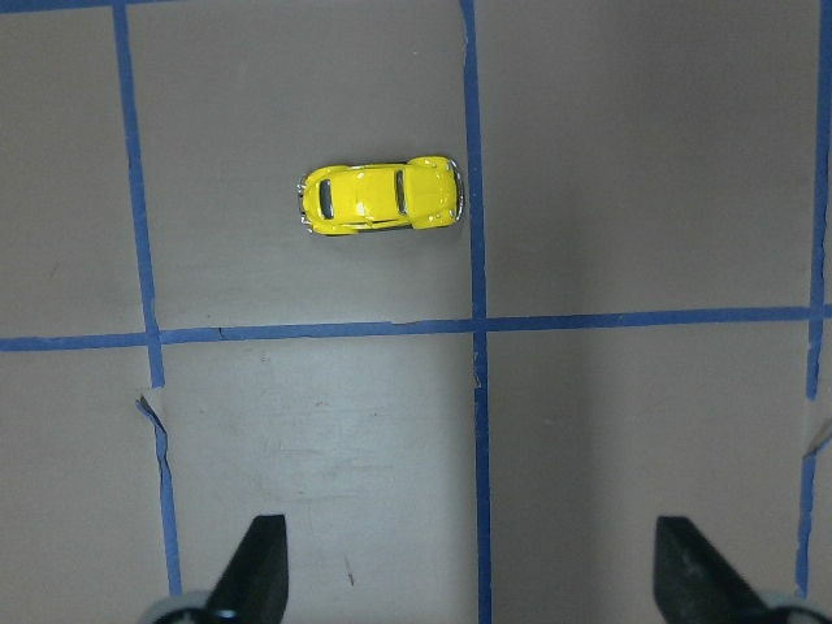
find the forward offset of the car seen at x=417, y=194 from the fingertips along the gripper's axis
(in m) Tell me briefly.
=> Approx. 0.260 metres.
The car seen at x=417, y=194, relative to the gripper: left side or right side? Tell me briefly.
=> That's left.
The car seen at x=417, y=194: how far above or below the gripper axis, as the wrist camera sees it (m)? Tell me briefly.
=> Looks like 0.112 metres up.
